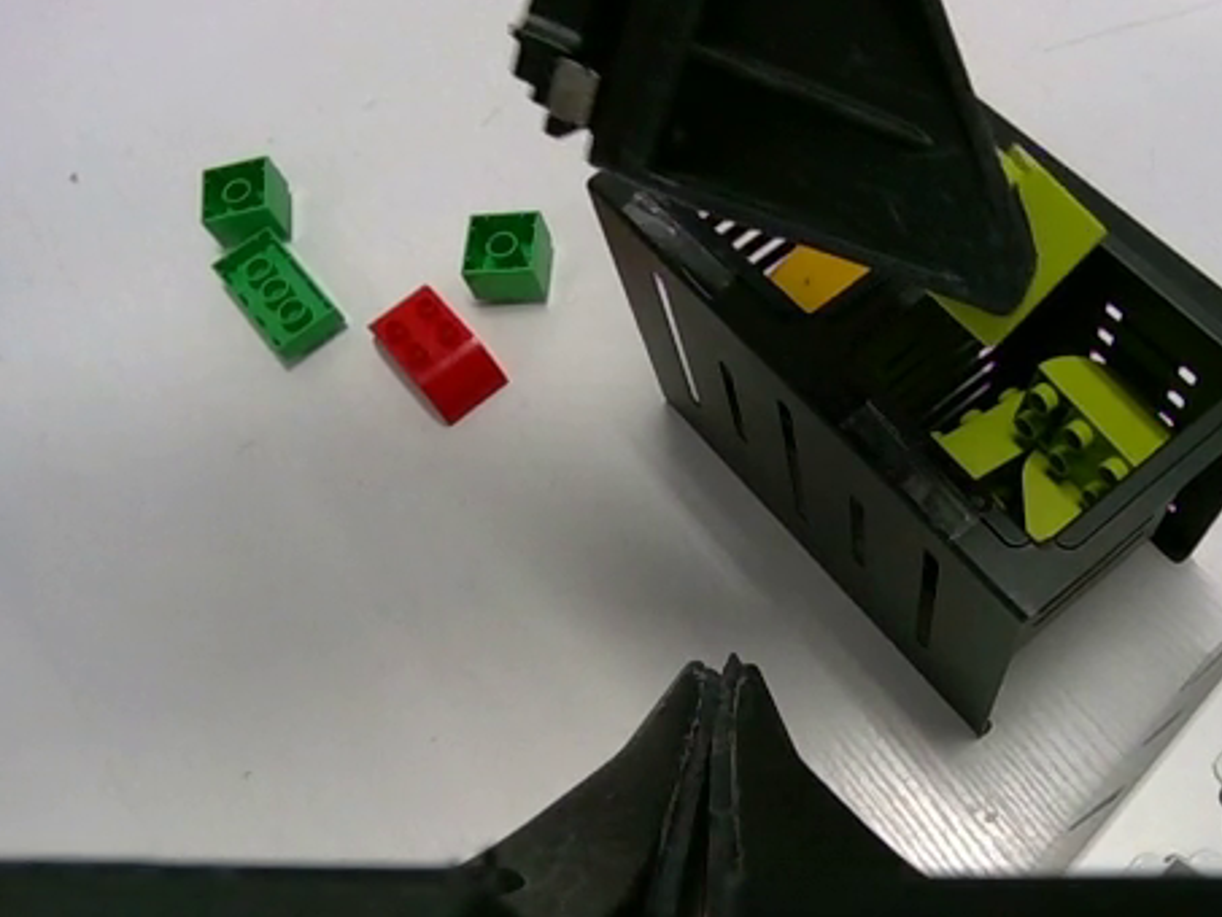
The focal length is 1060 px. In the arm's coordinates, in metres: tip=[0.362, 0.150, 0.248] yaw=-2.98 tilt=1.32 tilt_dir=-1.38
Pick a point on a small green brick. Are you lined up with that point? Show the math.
Small green brick: at (289, 311)
Going straight down, the gripper lands at: (802, 903)
Error right in the picture ≈ -0.227 m
Error up in the picture ≈ 0.250 m
Picture right, in the arm's axes = (cos(yaw), sin(yaw)) = (cos(-2.98), sin(-2.98)) = (-0.987, -0.161)
Picture up, in the arm's axes = (-sin(yaw), cos(yaw)) = (0.161, -0.987)
Move = error right · picture right + error up · picture up = -0.227 · (-0.987, -0.161) + 0.250 · (0.161, -0.987) = (0.264, -0.210) m
Target = tip + move = (0.362, 0.150) + (0.264, -0.210) = (0.626, -0.060) m
Distance to move = √(0.264² + (-0.210)²) = 0.337 m
Lined up (within 0.02 m)? 0.337 ≥ 0.02, so no
